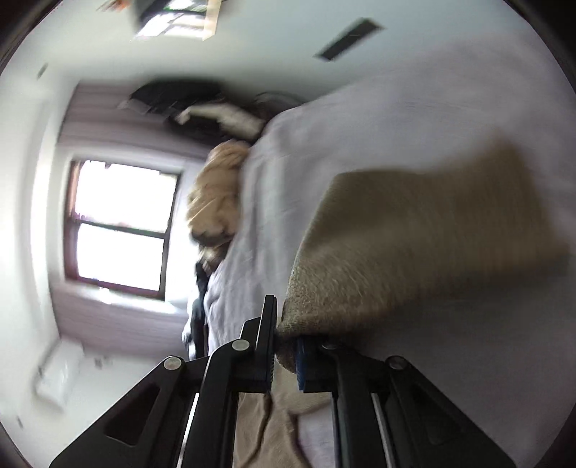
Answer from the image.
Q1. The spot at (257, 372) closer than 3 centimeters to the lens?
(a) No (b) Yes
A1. (a)

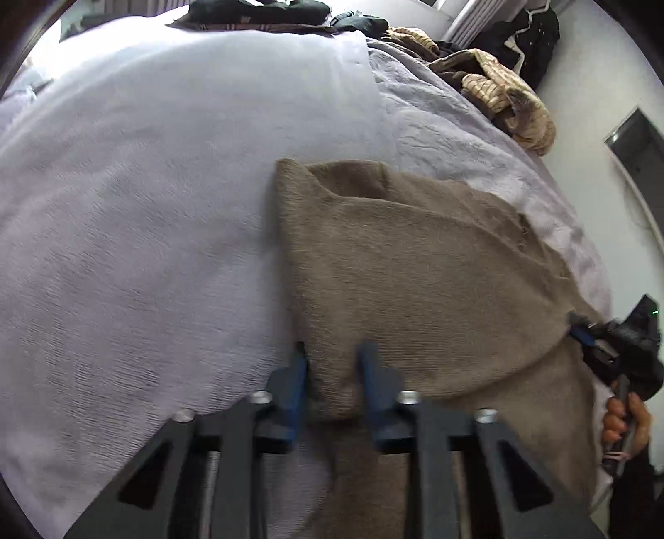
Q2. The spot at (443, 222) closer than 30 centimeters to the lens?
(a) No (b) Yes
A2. (b)

